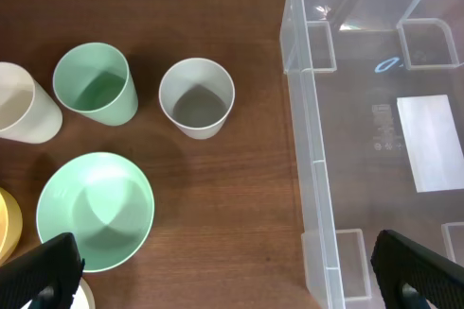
Which side of the fingers is the green cup near [93, 85] on, and how far over (millimetres)? Digits only. Count right as positive. -> -167
Question for the scene: gripper goes 400 mm ahead in its facing direction — is the green cup near [93, 85] still beyond it? True or false? -> False
